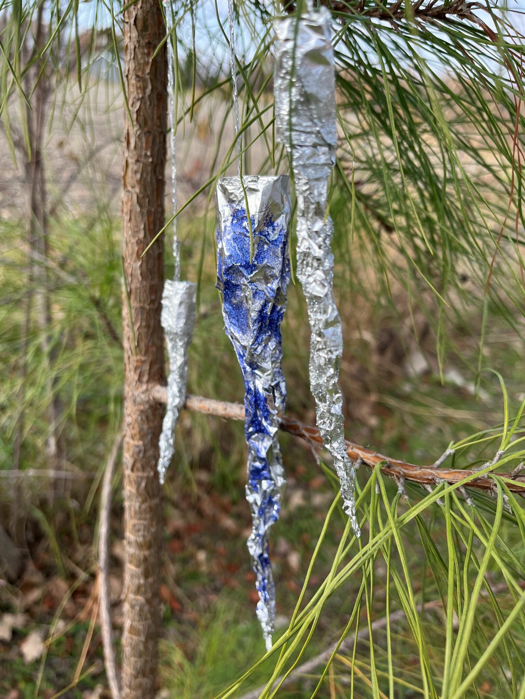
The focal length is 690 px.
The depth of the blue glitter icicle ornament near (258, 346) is 0.27 meters.
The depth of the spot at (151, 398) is 0.34 meters.
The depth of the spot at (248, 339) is 0.27 meters.
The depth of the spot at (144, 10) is 0.28 meters.
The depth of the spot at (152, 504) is 0.36 meters.
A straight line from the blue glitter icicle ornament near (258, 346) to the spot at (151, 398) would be 0.09 meters long.
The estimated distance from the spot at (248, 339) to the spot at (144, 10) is 0.14 meters.
